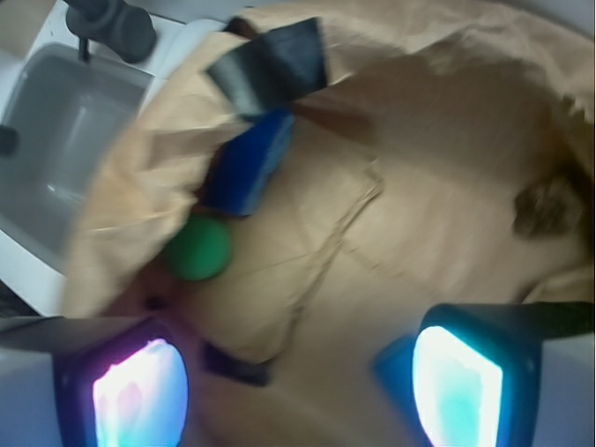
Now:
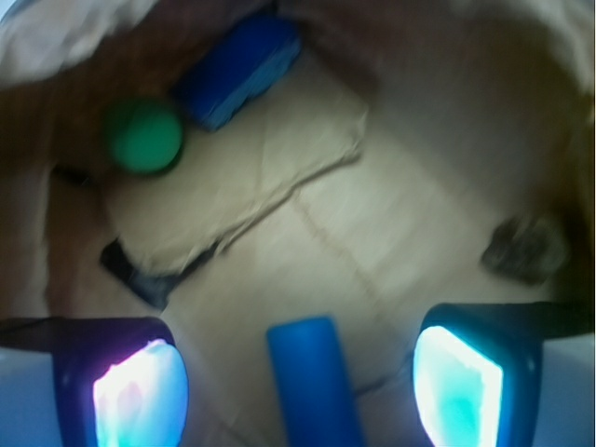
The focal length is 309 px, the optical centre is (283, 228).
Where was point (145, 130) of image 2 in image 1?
[201, 246]
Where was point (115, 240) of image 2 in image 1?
[209, 344]
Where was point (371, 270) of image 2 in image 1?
[431, 277]
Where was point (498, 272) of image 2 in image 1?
[534, 236]
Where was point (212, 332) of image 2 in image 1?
[323, 383]
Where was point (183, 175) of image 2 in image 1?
[240, 264]
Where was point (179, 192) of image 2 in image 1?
[242, 279]
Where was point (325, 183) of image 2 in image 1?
[362, 222]
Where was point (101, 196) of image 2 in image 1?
[175, 310]
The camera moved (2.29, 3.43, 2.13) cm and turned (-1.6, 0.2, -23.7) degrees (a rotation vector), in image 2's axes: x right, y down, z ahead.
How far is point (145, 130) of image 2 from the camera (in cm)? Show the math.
Match in image 1: (201, 246)
Lens distortion: small
Without the rotation = (201, 246) rotated by (1.6, -0.2, 23.7) degrees = (201, 203)
Disparity in y = 203 - 130 = 73 px
Pixels from centre = 203 - 228 = -25 px
Depth = (focal length · move down - pixels from centre · move ahead) / disparity = (309 · 3.43 - (-25) · 2.13) / 73 = (1059.87 - (-53.25)) / 73 = 1113.12 / 73 = 15.2 cm
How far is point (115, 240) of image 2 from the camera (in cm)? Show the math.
Match in image 1: (209, 344)
Lens distortion: small
Without the rotation = (209, 344) rotated by (1.6, -0.2, 23.7) degrees = (170, 295)
Disparity in x = 170 - 115 = 55 px
Pixels from centre = 170 - 283 = -113 px
Depth = (focal length · move right - pixels from centre · move ahead) / disparity = (309 · 2.29 - (-113) · 2.13) / 55 = (707.61 - (-240.69)) / 55 = 948.3 / 55 = 17.2 cm
